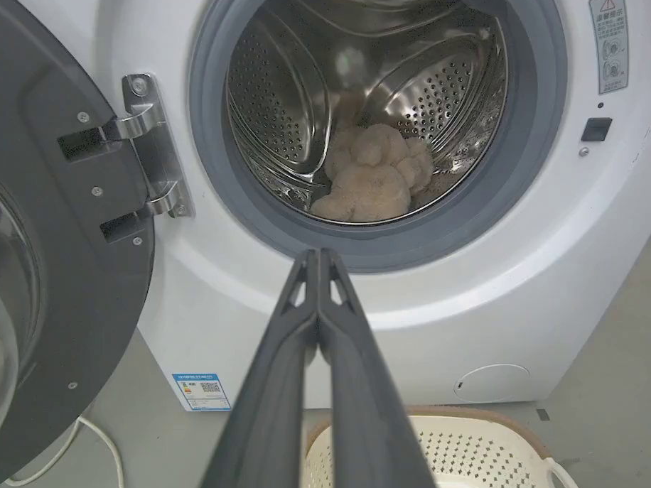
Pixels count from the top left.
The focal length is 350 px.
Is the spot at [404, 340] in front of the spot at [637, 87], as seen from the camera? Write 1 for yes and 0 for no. 0
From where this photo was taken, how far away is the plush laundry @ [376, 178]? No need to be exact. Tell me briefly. The camera is 593 millimeters from the plush laundry @ [376, 178].
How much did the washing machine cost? Can't tell from the photo
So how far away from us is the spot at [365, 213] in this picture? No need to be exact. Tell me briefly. The depth is 592 millimeters.
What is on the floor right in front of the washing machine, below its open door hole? A cream-colored basket with holes
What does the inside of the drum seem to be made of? Shiny metal, likely stainless steel
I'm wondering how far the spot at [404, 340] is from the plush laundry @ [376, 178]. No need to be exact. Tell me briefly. My estimate is 274 millimeters.
